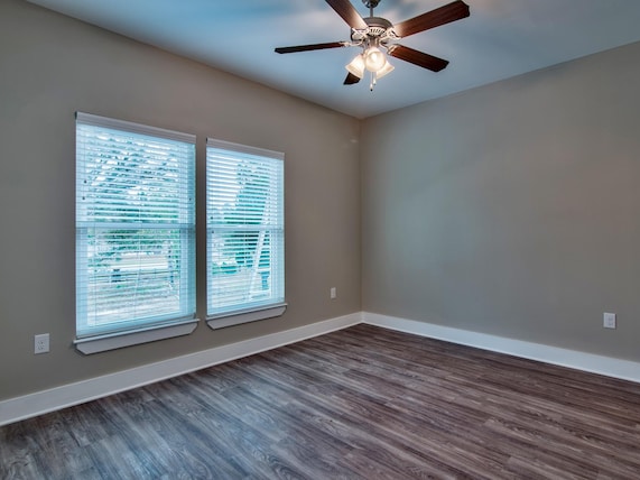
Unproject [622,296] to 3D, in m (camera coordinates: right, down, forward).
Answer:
(2.45, 0.46, 2.80)

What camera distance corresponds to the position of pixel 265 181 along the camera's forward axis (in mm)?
3668

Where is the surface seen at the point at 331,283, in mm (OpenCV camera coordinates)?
(141, 528, 4353)

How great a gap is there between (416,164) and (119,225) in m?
3.08

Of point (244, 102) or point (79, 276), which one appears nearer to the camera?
point (79, 276)

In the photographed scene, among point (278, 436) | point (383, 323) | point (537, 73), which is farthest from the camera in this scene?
point (383, 323)

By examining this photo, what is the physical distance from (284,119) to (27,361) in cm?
296

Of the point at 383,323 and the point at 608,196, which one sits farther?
the point at 383,323

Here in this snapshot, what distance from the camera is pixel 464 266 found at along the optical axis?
3.73 metres

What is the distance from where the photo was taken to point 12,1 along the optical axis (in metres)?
2.35

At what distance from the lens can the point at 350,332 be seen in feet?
14.0

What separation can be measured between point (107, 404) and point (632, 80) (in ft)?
15.2

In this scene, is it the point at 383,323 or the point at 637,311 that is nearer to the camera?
the point at 637,311

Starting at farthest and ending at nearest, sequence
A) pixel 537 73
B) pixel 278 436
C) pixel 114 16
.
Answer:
1. pixel 537 73
2. pixel 114 16
3. pixel 278 436

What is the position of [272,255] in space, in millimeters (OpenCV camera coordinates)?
(-491, 159, 3759)

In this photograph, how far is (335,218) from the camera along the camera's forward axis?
14.4 feet

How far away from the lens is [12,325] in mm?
2343

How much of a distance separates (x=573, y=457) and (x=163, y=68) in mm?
3830

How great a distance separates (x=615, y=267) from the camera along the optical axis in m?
2.82

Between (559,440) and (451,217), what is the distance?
231 centimetres

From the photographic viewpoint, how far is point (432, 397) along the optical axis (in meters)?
2.54

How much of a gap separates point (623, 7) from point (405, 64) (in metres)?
1.49

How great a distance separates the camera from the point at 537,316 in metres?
3.24
